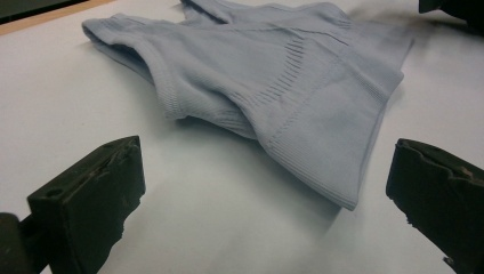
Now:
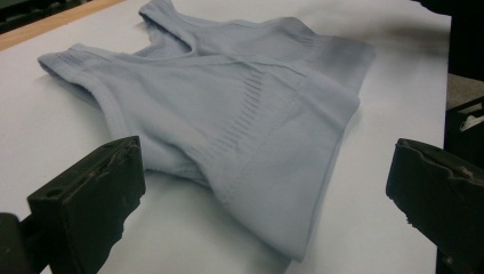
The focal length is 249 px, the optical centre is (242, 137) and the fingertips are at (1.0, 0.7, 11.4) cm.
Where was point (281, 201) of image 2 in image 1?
[329, 152]
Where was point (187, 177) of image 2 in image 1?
[228, 128]
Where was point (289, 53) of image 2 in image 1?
[327, 30]
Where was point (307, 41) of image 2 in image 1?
[344, 24]
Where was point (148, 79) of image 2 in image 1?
[190, 38]
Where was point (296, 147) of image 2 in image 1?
[340, 108]
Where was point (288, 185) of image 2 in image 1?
[334, 139]
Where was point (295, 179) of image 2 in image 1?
[340, 135]
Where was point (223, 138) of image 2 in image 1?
[266, 91]
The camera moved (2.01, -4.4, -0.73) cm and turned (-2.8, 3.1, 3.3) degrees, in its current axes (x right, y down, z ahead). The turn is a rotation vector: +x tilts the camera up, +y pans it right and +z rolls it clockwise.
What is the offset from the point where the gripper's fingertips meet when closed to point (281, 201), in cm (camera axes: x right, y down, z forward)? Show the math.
Same point in image 1: (329, 152)
Lens distortion: small
Corrected for the turn = (329, 152) rotated by (2.8, -3.1, -3.3) degrees = (314, 135)
Parallax in y = 135 - 201 = -66 px
Pixels from centre = 135 - 137 = -2 px
Depth = (focal length · move down - pixels from centre · move ahead) / parallax = (249 · (-4.4) - (-2) · (-0.73)) / (-66) = (-1095.6 - 1.46) / (-66) = -1097.06 / (-66) = 16.6 cm
Right of the camera = (x - centre x) · depth / focal length = (281 - 242) · 16.6 / 249 = 2.6 cm
Down from the camera = (y - centre y) · depth / focal length = (201 - 137) · 16.6 / 249 = 4.3 cm
From the fingertips = (right, down, depth) - fingertips = (2.6, 4.3, 16.6) - (1.0, 0.7, 11.4) = (1.6, 3.6, 5.2) cm
Would the fingertips close on that exact spot? no
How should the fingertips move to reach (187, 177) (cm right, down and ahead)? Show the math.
Same point in image 1: (228, 128)
Lens distortion: small
Corrected for the turn = (228, 128) rotated by (2.8, -3.1, -3.3) degrees = (214, 117)
Parallax in y = 117 - 177 = -60 px
Pixels from centre = 117 - 137 = -20 px
Depth = (focal length · move down - pixels from centre · move ahead) / parallax = (249 · (-4.4) - (-20) · (-0.73)) / (-60) = (-1095.6 - 14.6) / (-60) = -1110.2 / (-60) = 18.5 cm
Right of the camera = (x - centre x) · depth / focal length = (187 - 242) · 18.5 / 249 = -4.1 cm
Down from the camera = (y - centre y) · depth / focal length = (177 - 137) · 18.5 / 249 = 3.0 cm
From the fingertips = (right, down, depth) - fingertips = (-4.1, 3.0, 18.5) - (1.0, 0.7, 11.4) = (-5.1, 2.3, 7.1) cm
Would the fingertips close on that exact spot? no
